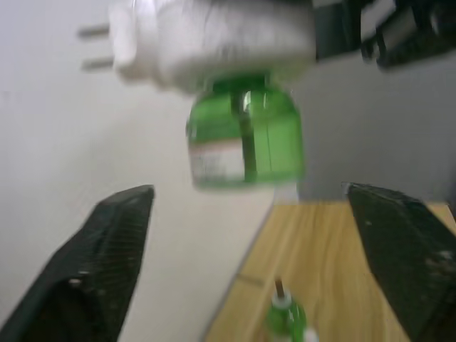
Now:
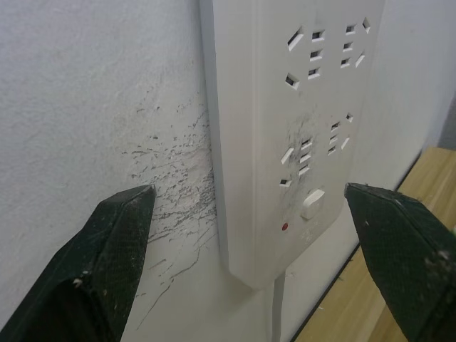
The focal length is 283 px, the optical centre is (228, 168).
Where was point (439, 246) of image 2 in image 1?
on the gripper
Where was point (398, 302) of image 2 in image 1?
on the gripper
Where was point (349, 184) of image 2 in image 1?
on the gripper
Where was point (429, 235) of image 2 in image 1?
on the gripper
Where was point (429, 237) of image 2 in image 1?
on the gripper
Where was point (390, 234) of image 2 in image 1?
on the gripper
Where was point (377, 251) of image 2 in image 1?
on the gripper
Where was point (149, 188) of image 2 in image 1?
on the gripper
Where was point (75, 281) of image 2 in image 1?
on the gripper
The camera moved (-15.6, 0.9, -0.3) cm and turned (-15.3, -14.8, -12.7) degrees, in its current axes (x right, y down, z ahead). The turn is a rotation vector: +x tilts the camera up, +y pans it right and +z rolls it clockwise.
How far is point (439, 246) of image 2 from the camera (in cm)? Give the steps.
Same point in image 1: it moves with the camera, so can't triangulate
Estimated depth ≈ 6.0 cm
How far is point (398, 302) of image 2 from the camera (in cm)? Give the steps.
Same point in image 1: it moves with the camera, so can't triangulate
Estimated depth ≈ 7.1 cm
